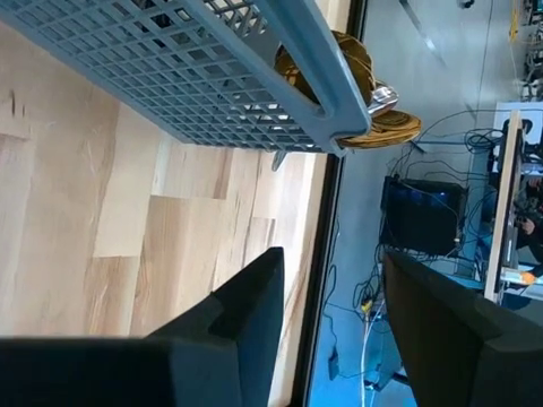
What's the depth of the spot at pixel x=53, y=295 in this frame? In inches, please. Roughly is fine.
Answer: The depth is 11 in.
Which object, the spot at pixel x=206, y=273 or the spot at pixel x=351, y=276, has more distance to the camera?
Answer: The spot at pixel x=351, y=276, it's more distant.
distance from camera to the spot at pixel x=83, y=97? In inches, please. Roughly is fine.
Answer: 11 in.
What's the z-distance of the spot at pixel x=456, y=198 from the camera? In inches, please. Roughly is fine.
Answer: It's 89 in away.
